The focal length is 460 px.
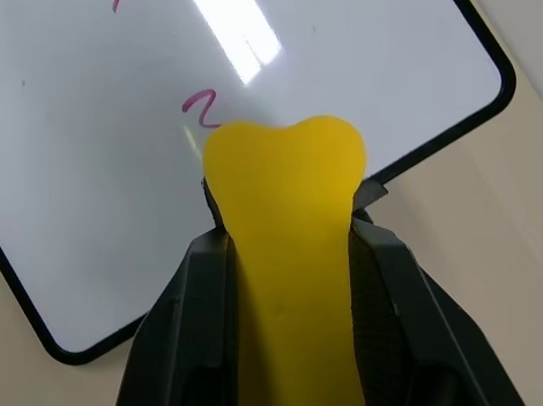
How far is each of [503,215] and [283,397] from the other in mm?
196

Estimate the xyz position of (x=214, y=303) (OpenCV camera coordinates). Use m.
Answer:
(-0.009, 0.015, 0.068)

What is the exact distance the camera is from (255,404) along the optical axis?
8.5 centimetres

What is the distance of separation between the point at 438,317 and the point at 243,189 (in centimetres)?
4.2

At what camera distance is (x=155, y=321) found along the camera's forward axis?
6.8cm

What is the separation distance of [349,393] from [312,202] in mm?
37

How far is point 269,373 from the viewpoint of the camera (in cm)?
8.5

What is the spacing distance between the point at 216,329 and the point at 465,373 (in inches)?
1.33

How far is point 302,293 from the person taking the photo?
0.088m

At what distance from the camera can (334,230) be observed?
90 mm

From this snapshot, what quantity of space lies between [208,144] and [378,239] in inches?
1.59

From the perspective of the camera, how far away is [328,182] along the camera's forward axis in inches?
3.69

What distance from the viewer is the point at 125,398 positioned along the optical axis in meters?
0.059

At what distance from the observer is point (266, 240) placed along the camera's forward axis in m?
0.088

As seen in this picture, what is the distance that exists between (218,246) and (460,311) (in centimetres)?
4.2

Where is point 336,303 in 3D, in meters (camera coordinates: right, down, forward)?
(0.012, 0.019, 0.088)

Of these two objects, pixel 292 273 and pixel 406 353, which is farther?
pixel 292 273

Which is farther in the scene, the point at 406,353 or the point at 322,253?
the point at 322,253

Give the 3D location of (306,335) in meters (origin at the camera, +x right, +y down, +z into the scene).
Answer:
(0.007, 0.025, 0.087)

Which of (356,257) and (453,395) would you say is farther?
(356,257)

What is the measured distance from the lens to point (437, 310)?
70 mm
